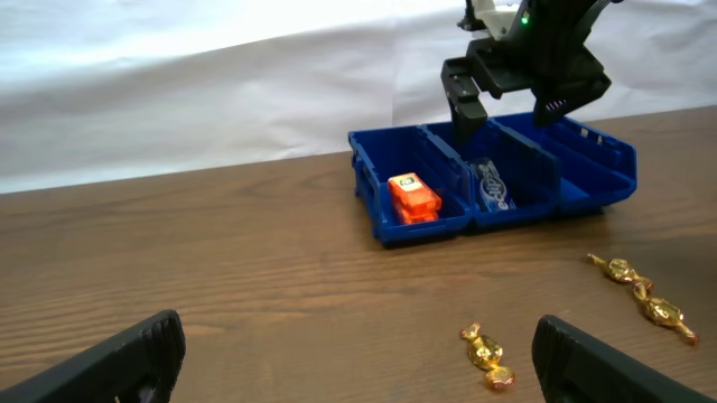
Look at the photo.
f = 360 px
- What's the distance from my viewpoint to the orange candy at (417, 200)?
- 15.6 inches
- What's the distance from my viewpoint to the gold candy at (484, 348)?
- 10.7 inches
- Estimate how far the gold candy at (484, 348) sits to the left or right of the gripper tips.
- right: 3.6 inches
